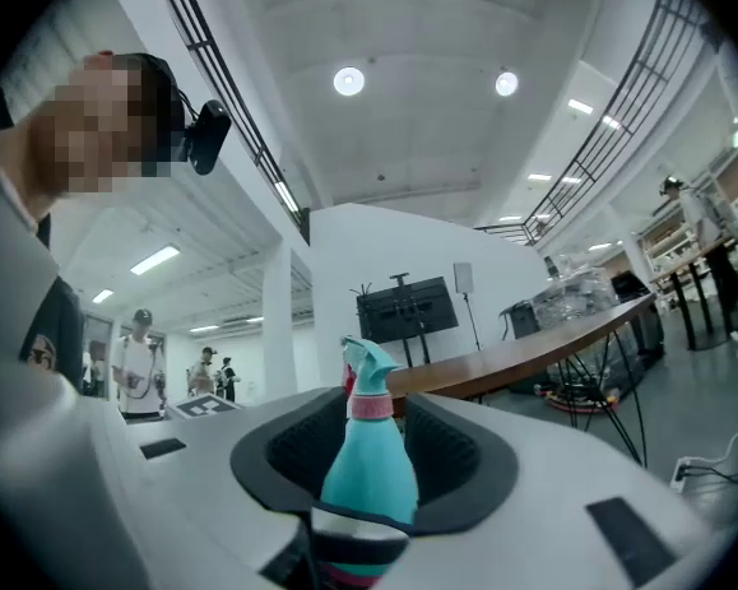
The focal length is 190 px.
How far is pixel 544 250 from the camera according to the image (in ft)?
9.770

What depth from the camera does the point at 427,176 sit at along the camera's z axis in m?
4.197

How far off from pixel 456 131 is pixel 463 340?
4193 mm

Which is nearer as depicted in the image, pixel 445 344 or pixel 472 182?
pixel 445 344

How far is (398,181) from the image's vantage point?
4315 mm

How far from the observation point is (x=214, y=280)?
9.307 feet

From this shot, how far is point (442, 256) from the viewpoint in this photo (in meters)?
2.550

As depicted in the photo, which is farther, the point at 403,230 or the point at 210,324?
the point at 210,324

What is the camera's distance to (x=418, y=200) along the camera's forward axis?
4889mm

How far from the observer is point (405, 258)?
259.7 centimetres

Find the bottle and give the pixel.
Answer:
(367, 455)

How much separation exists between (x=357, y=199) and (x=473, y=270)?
11.663 ft

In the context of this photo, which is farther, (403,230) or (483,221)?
(483,221)

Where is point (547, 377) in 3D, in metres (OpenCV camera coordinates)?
(1.610, 0.754, 1.266)

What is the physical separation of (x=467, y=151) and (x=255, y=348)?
6672 mm

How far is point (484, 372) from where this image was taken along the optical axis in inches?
12.72

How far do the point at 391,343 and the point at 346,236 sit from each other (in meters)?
1.684

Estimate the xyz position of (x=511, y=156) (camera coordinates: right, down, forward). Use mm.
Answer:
(3389, -3373, 3354)
